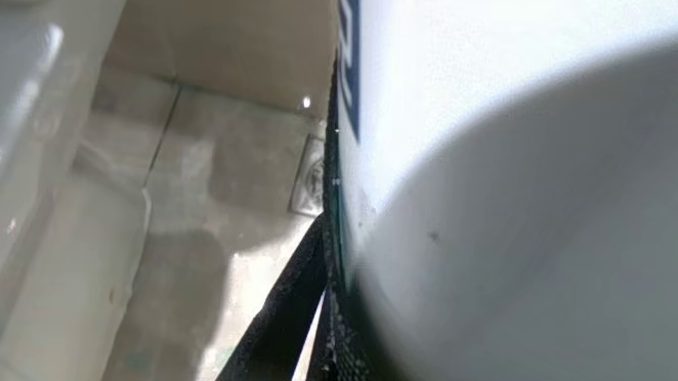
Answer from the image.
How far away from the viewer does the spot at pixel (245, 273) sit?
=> 74.9 cm.
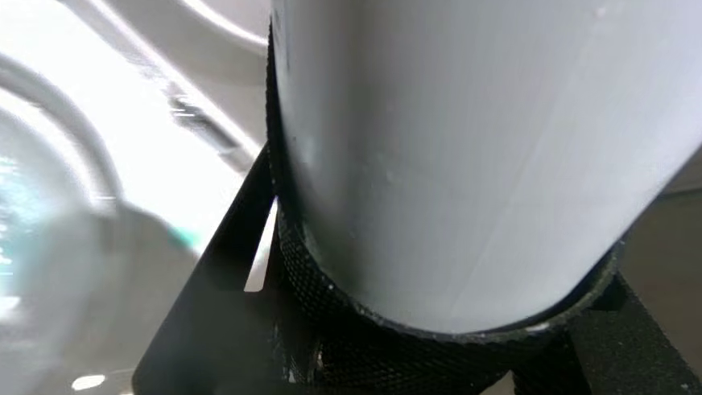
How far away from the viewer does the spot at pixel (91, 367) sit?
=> 38.0 cm.
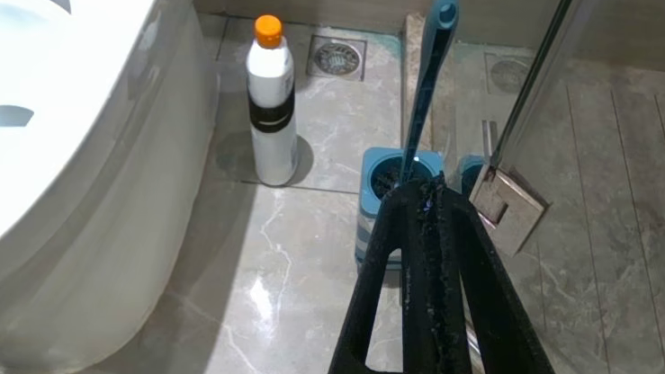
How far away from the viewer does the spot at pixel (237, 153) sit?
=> 96.2 cm.
